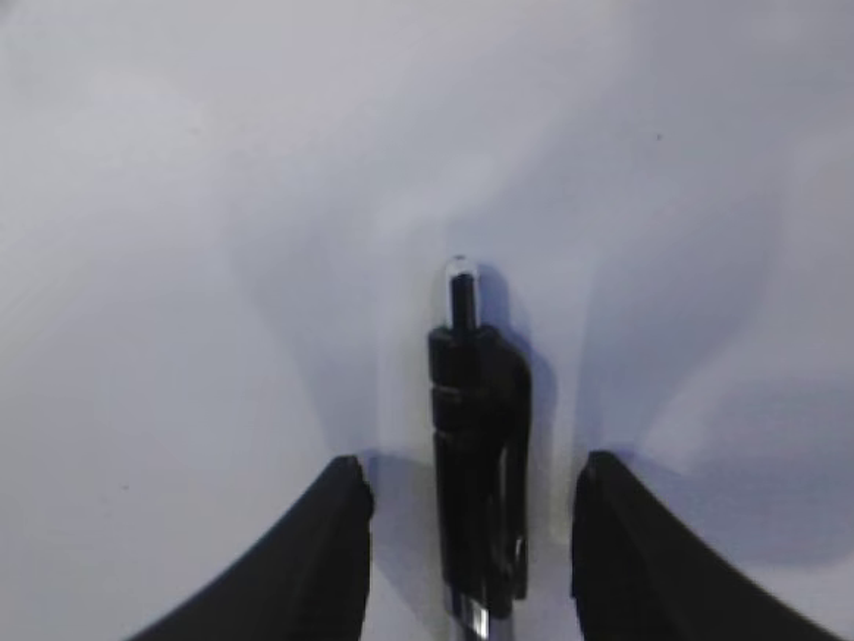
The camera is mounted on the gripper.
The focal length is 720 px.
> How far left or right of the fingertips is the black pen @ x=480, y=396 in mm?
Right: 2 millimetres.
